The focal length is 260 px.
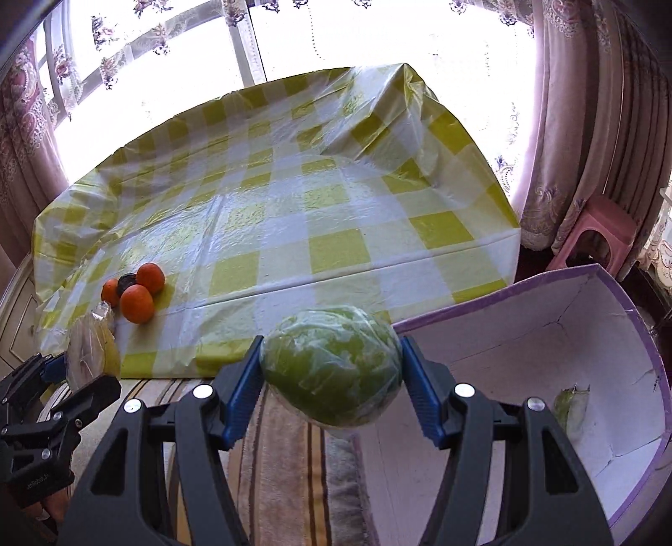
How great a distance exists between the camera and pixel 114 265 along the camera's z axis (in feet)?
1.115

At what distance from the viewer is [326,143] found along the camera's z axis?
1.422ft

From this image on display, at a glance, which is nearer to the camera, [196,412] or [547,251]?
[196,412]

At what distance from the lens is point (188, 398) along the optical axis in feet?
0.224

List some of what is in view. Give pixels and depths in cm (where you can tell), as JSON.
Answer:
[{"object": "wrapped green fruit", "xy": [332, 366], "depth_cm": 8.2}, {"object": "checked table", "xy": [336, 219], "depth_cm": 29.7}, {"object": "purple box", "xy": [567, 294]}]

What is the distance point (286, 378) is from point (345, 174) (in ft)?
1.134

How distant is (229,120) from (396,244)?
57.2 centimetres

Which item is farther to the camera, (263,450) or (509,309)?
(509,309)

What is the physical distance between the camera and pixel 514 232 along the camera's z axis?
0.752 ft

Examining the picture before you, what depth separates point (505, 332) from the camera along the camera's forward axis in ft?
0.798

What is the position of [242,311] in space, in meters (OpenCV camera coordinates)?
(-0.084, 0.032, 0.226)

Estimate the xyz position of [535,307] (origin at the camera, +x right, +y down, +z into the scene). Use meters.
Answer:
(0.221, 0.034, 0.221)

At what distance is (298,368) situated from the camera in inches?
3.29

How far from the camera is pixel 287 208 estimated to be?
33.1 centimetres

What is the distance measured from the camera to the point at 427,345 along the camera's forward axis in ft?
0.705

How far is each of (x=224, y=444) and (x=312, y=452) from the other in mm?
117

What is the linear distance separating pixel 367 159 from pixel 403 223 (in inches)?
6.58

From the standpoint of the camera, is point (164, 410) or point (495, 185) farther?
point (495, 185)
